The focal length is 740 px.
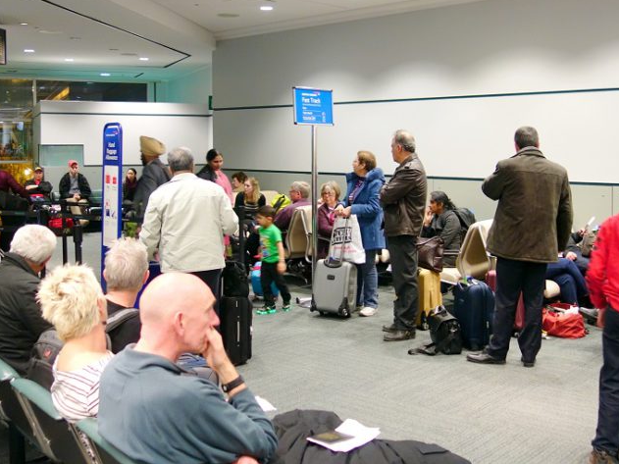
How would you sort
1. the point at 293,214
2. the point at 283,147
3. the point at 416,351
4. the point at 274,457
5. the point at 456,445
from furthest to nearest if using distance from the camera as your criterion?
the point at 283,147, the point at 293,214, the point at 416,351, the point at 456,445, the point at 274,457

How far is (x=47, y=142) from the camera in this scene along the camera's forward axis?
52.5 feet

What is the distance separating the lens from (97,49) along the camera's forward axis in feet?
48.2

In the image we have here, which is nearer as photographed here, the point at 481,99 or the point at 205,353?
the point at 205,353

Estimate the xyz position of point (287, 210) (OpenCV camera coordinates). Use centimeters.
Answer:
(-25, -26, 873)

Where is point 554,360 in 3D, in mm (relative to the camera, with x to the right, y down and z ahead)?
(1889, 989, 5642)

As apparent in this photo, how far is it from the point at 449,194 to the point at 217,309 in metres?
5.11

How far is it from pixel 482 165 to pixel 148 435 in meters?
7.97

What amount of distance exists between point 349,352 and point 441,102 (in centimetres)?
502

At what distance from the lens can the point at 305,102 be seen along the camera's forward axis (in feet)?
26.1

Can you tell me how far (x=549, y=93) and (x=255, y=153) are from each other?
556cm

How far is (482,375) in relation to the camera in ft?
17.3

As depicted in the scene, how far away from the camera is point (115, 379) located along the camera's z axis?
2202mm

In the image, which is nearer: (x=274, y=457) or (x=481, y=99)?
(x=274, y=457)

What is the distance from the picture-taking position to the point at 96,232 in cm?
1489

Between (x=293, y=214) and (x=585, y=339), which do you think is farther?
(x=293, y=214)

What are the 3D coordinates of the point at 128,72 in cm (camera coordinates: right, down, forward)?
(-464, -410, 1902)

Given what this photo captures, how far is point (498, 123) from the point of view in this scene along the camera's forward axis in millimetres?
9277

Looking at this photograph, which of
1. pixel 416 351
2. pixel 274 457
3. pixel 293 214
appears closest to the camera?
pixel 274 457

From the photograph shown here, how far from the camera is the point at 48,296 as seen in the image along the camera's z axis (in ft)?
9.04

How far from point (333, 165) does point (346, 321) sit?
15.7 feet

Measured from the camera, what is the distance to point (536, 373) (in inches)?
209

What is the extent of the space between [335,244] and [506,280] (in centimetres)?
222
